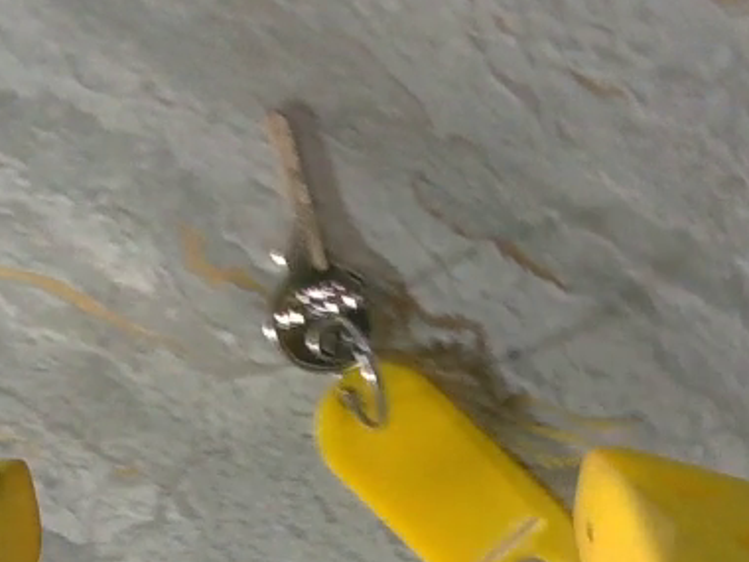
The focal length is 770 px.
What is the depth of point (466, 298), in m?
0.119
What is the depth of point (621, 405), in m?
0.115
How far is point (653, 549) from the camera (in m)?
0.076
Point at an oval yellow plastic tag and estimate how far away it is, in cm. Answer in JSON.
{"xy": [460, 501], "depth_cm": 11.8}
